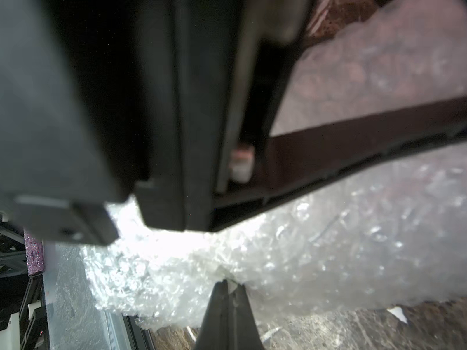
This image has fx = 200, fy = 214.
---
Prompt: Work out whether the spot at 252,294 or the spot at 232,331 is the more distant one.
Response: The spot at 252,294

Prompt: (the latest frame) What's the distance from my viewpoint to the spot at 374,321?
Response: Approximately 0.119 meters

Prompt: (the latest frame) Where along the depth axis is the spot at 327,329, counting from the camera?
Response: Approximately 0.132 meters

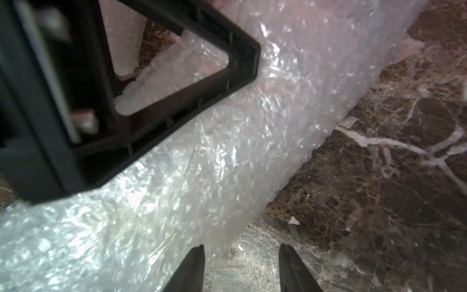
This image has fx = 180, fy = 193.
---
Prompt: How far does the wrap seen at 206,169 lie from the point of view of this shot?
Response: Approximately 0.081 meters

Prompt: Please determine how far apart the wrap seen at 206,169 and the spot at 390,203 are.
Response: Approximately 0.134 meters

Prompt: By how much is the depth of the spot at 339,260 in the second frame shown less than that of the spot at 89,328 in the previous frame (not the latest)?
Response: 0.211 meters

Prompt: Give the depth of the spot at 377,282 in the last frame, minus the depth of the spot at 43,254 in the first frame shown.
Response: -0.447 meters

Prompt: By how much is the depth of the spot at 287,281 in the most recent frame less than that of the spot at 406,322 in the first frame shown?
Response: 0.036 meters

